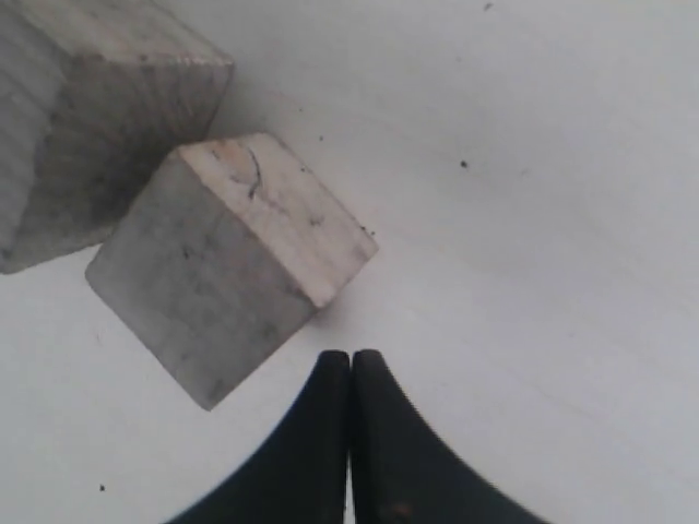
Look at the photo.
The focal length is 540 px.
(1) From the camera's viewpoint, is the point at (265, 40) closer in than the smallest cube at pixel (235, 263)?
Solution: No.
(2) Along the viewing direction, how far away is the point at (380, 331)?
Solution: Approximately 13.6 centimeters.
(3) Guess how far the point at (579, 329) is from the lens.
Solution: Approximately 11.9 centimeters.
